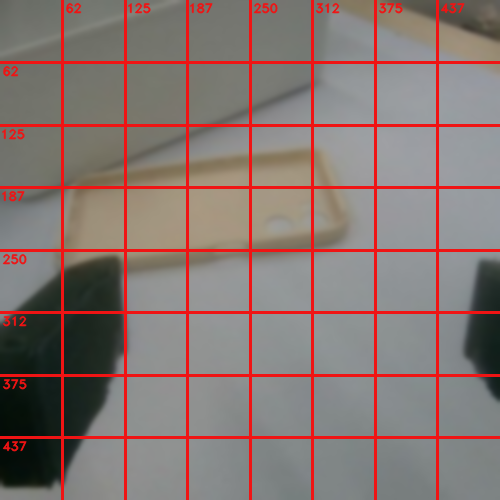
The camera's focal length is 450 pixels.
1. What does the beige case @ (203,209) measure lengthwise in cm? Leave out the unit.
17
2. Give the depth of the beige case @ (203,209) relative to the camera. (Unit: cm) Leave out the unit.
28
